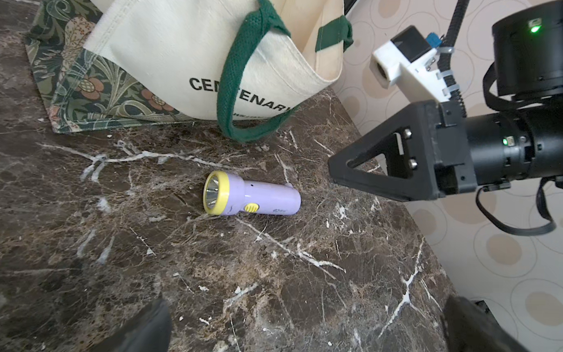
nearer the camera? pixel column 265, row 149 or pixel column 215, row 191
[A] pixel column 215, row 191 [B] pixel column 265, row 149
A
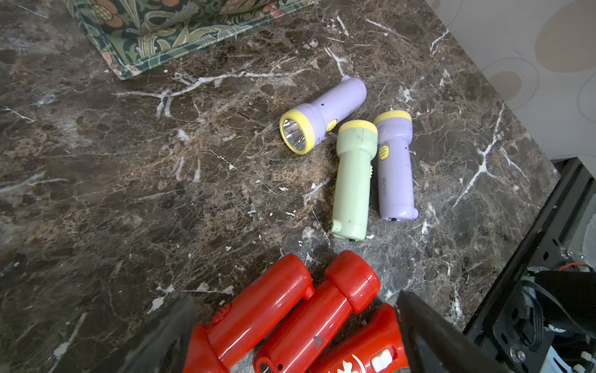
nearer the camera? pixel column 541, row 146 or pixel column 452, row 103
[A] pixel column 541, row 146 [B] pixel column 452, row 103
B
